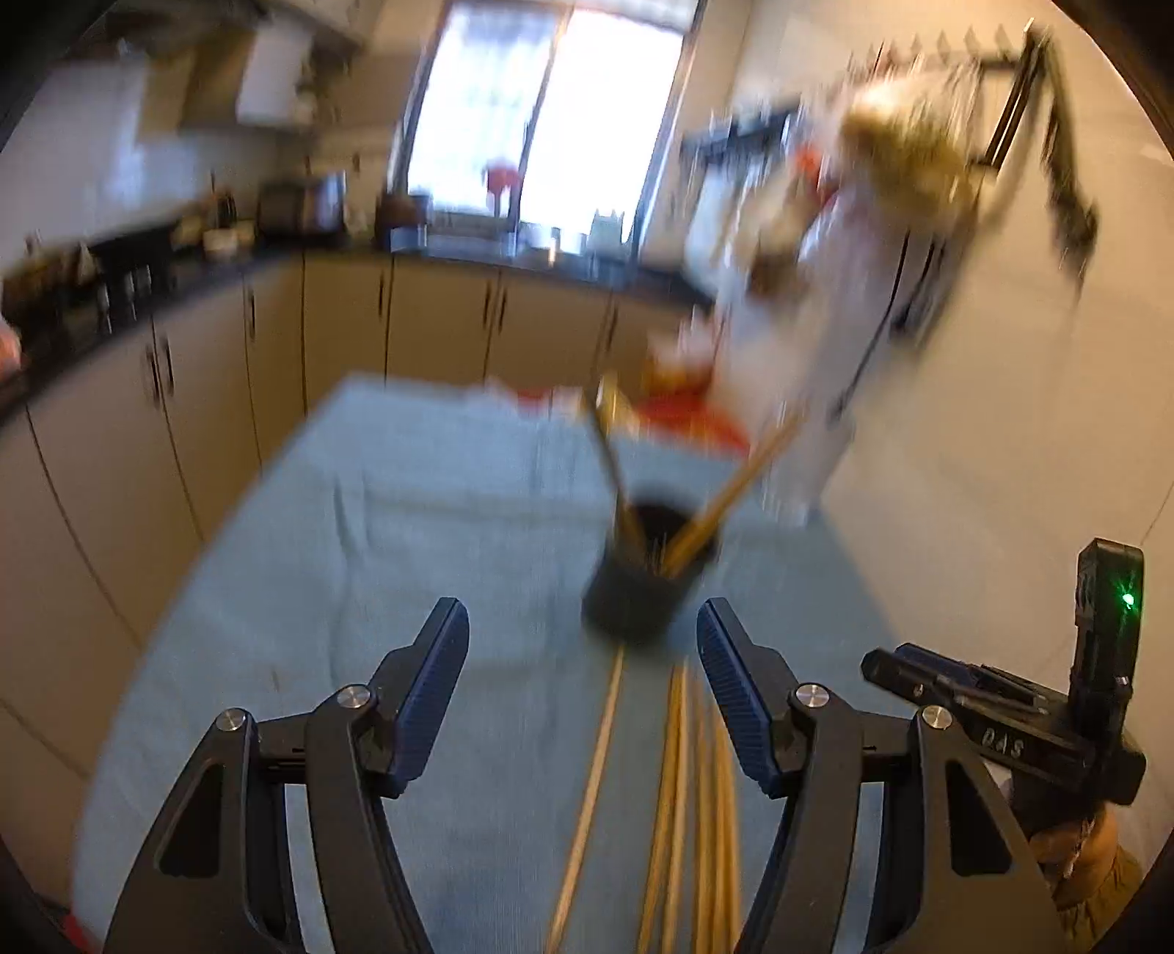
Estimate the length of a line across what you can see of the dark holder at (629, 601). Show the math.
Physical size ≈ 11.2 cm
Edges: (602, 631), (684, 511)
Apparent size = √((684 − 602)² + (631 − 511)²) = 145 px
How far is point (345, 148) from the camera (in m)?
1.33
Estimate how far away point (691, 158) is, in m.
1.43
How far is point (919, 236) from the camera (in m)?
0.50
